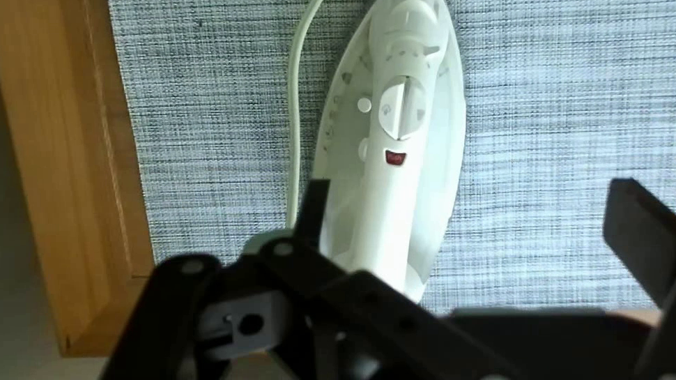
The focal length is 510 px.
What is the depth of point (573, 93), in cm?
40.0
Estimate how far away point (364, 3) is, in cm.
38.8
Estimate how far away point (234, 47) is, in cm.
40.1
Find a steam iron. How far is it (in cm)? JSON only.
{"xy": [391, 146], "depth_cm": 28.1}
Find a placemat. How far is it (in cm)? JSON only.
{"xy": [566, 79], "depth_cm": 39.8}
